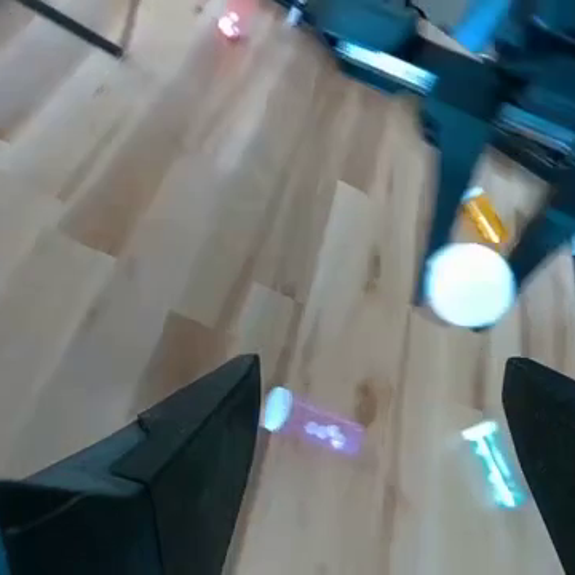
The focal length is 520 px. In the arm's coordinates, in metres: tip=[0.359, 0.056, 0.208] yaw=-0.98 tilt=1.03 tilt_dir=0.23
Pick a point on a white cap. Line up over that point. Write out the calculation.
White cap: pixel (467, 281)
Spot straight below the gripper: (156, 531)
Gap right in the picture: about 0.053 m
Gap up in the picture: about 0.059 m
Picture right, in the arm's axes = (cos(yaw), sin(yaw)) = (cos(-0.98), sin(-0.98)) = (0.557, -0.830)
Picture up, in the arm's axes = (-sin(yaw), cos(yaw)) = (0.830, 0.557)
Move = gap right * picture right + gap up * picture up = 0.053 * (0.557, -0.830) + 0.059 * (0.830, 0.557) = (0.078, -0.011) m
New position = tip + move = (0.359, 0.056) + (0.078, -0.011) = (0.437, 0.045) m
Distance to move = sqrt(0.078^2 + (-0.011)^2) = 0.079 m
Lined up already (within 0.02 m)? 0.079 >= 0.02, so no
